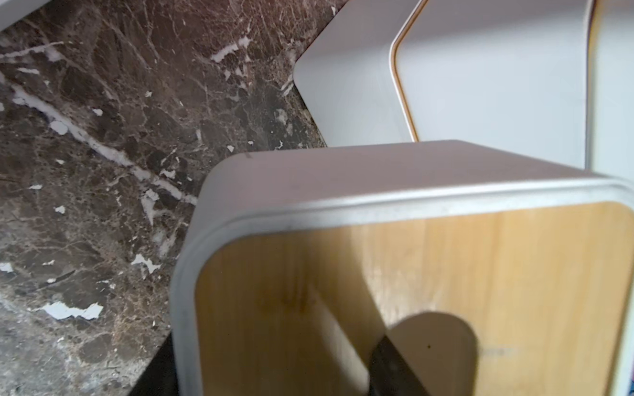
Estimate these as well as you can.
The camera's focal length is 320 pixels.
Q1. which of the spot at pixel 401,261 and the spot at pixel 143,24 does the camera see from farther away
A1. Looks like the spot at pixel 143,24.

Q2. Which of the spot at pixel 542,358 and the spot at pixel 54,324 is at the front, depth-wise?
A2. Should be the spot at pixel 542,358.

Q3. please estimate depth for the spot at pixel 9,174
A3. I'd estimate 14.0 cm.

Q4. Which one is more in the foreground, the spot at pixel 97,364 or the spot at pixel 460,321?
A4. The spot at pixel 460,321, I think.

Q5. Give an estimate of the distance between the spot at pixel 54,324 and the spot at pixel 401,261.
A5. I'd say 19.2 cm.

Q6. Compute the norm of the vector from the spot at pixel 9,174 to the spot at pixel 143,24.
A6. Somewhere around 10.5 cm.

